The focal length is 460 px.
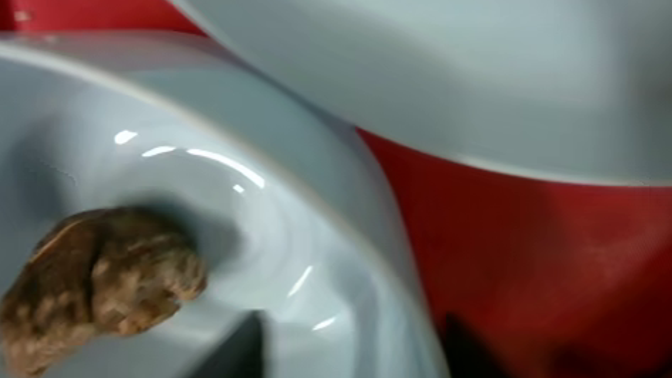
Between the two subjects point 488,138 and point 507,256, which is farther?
point 507,256

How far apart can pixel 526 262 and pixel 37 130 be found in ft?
0.368

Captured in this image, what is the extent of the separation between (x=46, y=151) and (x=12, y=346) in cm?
4.1

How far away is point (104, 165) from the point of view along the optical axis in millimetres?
105

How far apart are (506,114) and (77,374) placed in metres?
0.123

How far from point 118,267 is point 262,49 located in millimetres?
54

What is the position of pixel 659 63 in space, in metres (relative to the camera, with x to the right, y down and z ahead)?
(0.059, -0.023, 0.080)

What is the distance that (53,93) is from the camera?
9.1cm

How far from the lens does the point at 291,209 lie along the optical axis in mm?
104

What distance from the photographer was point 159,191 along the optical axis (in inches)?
4.22

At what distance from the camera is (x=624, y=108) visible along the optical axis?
0.281 ft

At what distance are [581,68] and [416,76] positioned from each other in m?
0.031

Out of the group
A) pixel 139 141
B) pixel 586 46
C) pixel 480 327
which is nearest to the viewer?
pixel 586 46

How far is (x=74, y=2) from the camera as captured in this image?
0.095m

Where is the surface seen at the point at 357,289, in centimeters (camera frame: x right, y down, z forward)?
(0.5, 2.3, 10.7)

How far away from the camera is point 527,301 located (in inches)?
4.58

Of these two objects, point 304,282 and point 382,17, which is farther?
point 304,282

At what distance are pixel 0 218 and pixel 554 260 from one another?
5.00 inches

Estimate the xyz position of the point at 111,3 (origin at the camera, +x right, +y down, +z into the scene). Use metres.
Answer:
(-0.045, -0.038, 0.093)

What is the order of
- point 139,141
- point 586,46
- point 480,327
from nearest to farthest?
point 586,46
point 139,141
point 480,327

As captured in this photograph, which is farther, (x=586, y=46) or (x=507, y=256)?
(x=507, y=256)

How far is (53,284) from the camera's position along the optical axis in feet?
0.318

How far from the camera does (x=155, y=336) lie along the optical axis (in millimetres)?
131
